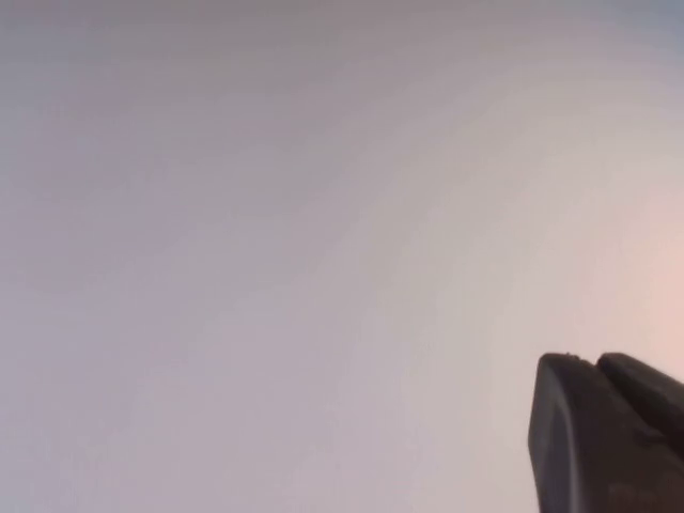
Input: If I'm looking through this camera, how far away is the point at column 248, row 274?
Output: about 650mm
Input: please estimate depth for the point at column 361, row 195
Output: about 684mm
Input: how far away is the point at column 405, row 26 from the camera in this shot
Output: about 738mm
Input: How far away does the point at column 415, row 294 sit from the point where this was shot?
Output: about 664mm
Input: I'd like the distance from the camera to the point at column 208, row 339.
Output: about 631mm
Input: Could you tell me how far apart the point at column 361, row 195 and the point at column 405, row 26 really are?
Output: about 210mm
